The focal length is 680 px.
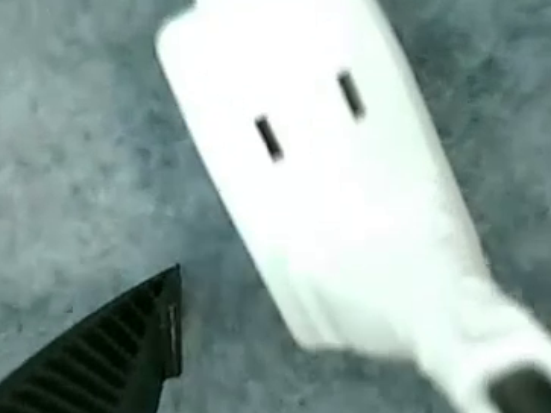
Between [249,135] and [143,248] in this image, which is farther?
[143,248]

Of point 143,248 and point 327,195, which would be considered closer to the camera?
point 327,195

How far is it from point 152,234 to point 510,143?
0.060 metres

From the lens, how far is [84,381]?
98 millimetres

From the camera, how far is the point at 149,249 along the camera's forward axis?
11.7cm

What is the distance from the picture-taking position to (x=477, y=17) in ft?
0.338

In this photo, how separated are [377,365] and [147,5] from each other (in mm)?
74

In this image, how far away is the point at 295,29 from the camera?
0.090 meters

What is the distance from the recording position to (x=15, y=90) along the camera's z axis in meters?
0.106

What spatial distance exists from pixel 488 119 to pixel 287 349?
2.05 inches

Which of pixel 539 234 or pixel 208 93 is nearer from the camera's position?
pixel 208 93

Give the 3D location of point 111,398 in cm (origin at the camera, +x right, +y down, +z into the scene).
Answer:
(-2.4, 2.8, 9.8)

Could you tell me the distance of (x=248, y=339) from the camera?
0.406 ft

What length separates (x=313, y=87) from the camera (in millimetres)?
91

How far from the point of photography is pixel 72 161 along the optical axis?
11.0cm

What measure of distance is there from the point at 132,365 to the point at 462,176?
6.0 cm

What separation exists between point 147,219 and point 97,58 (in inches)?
1.10

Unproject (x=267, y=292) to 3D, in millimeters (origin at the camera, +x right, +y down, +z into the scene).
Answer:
(-1, 15, 120)

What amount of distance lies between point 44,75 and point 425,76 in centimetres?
5.9

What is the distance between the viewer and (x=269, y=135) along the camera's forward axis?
9.2 cm

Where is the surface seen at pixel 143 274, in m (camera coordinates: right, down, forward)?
(-0.023, 0.012, 0.119)
